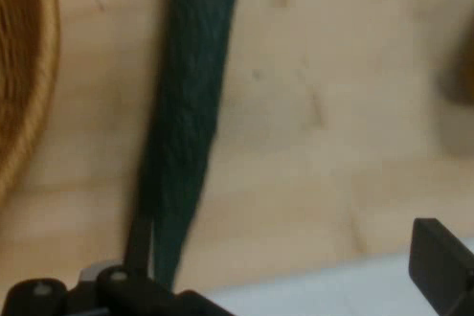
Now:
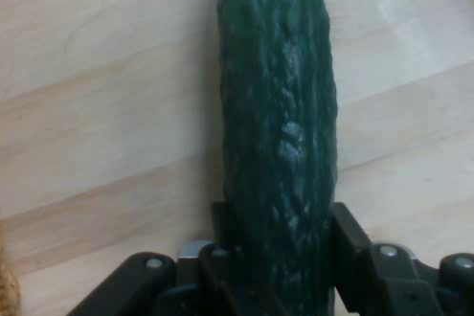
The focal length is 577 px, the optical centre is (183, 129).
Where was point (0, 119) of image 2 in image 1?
out of view
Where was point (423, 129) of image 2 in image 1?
out of view
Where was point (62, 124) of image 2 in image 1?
out of view
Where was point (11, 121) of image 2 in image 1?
out of view
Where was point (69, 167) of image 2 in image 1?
out of view
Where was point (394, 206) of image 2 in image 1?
out of view
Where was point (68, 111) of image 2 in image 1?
out of view
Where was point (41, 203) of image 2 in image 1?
out of view
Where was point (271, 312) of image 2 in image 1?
on the gripper
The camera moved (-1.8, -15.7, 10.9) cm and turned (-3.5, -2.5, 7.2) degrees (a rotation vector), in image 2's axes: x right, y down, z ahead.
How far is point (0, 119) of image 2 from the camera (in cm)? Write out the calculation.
Match in image 1: out of view, so can't triangulate
Estimated depth ≈ 24.2 cm
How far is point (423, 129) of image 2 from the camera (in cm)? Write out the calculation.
Match in image 1: out of view, so can't triangulate
Estimated depth ≈ 22.7 cm
